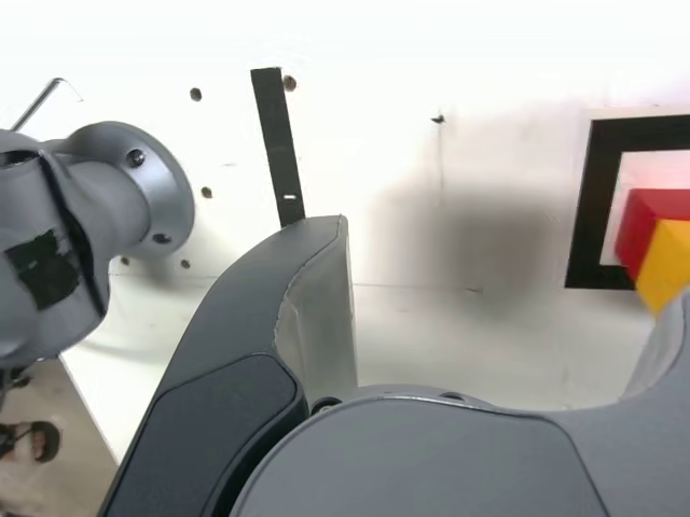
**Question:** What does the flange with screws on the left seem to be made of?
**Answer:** It seems to be made of metal.

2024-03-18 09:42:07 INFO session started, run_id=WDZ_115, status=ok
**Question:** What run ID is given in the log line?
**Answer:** The run ID is WDZ_115.

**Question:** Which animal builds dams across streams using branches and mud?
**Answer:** The beaver

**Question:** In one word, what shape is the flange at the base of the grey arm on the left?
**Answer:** Round

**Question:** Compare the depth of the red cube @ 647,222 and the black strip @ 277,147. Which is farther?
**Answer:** the black strip

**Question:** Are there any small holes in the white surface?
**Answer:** Yes, there are several.

